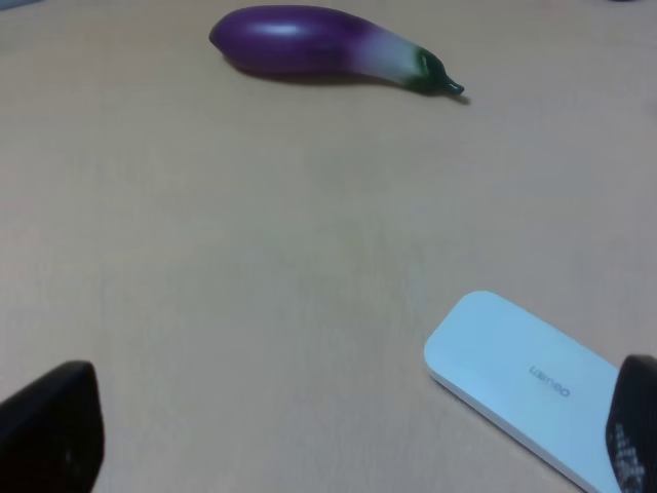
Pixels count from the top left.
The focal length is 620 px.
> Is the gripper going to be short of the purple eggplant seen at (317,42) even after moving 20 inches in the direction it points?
no
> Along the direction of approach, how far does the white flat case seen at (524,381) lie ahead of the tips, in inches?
6.8 inches
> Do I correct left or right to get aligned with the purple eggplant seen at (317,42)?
left
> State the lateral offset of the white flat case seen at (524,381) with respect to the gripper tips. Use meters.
right 0.097 meters
